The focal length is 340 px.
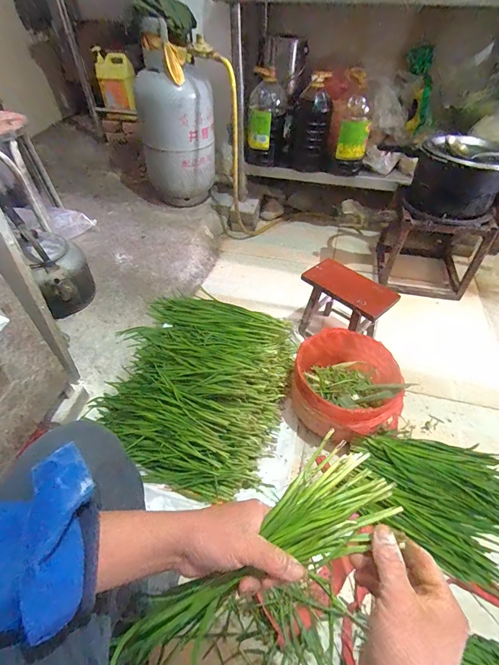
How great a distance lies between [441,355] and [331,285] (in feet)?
1.540

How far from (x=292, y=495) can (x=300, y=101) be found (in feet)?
5.041

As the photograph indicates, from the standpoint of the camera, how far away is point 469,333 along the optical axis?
1.237m

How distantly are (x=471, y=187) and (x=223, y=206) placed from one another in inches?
43.25

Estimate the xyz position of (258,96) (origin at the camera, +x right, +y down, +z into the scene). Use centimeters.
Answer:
(3.5, -96.6, 139.3)

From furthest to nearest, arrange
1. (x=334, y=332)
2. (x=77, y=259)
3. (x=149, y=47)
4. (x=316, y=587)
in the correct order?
(x=149, y=47) > (x=77, y=259) > (x=334, y=332) > (x=316, y=587)

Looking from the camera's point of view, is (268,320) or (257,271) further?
(257,271)

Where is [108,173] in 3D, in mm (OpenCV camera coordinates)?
(-815, -919, 1968)

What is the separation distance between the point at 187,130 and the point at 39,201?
2.085 feet

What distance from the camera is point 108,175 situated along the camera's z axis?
1.971 meters

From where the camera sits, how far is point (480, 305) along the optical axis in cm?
133.6

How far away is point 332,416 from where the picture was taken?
2.762ft

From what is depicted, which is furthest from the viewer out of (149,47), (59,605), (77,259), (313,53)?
(313,53)

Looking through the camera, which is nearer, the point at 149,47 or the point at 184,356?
the point at 184,356

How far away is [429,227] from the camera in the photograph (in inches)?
47.05

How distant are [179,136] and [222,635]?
163.4cm

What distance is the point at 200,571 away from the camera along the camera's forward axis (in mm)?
346

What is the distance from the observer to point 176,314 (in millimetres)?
1301

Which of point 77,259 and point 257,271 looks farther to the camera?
point 257,271

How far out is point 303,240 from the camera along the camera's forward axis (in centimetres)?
166.9

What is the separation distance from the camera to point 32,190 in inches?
49.70

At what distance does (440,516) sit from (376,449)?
0.204 m

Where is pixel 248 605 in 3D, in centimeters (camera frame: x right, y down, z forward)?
(-0.3, 56.6, 70.6)
